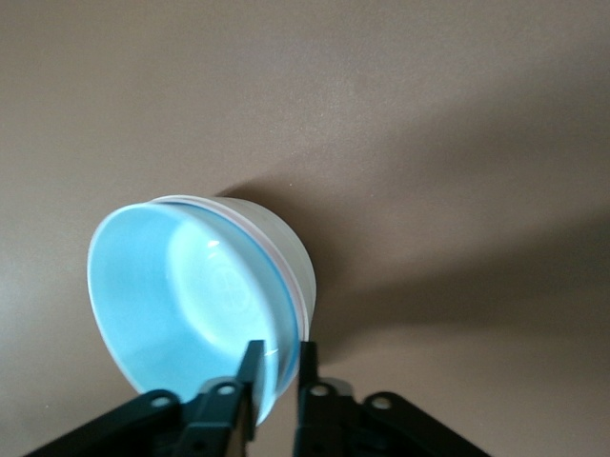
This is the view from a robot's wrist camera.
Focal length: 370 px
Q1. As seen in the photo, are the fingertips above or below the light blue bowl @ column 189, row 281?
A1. below

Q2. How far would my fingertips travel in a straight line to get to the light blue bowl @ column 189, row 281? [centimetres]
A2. ~8.9 centimetres

